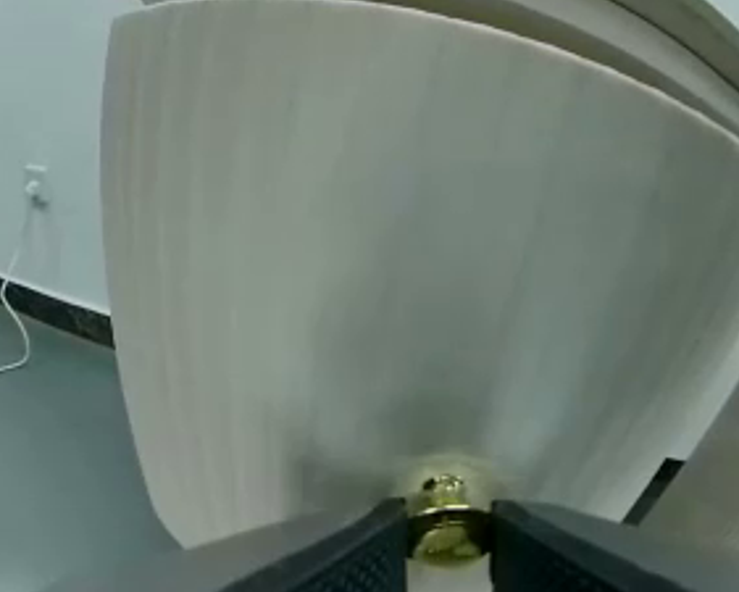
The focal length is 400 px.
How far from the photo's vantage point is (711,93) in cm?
12.3

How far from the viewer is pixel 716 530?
47.8cm

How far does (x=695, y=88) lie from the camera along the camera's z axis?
0.404ft

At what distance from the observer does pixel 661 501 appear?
665 millimetres

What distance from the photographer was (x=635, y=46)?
0.117 meters

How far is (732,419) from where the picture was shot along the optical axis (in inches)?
20.30

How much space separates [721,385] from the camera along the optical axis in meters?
0.822
